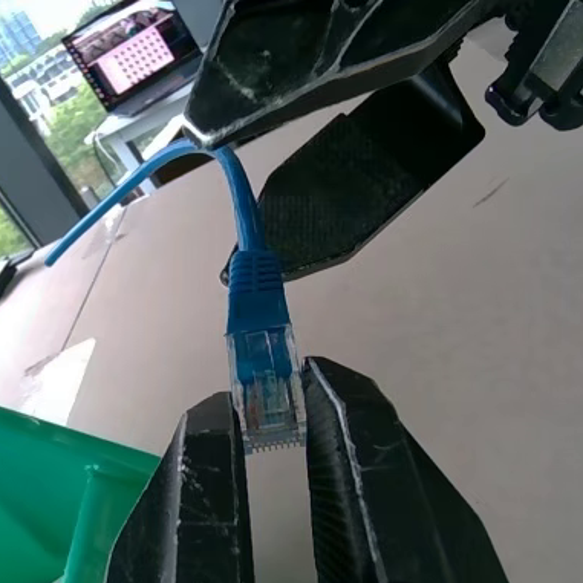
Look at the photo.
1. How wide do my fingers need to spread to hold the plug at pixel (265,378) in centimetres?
1.1cm.
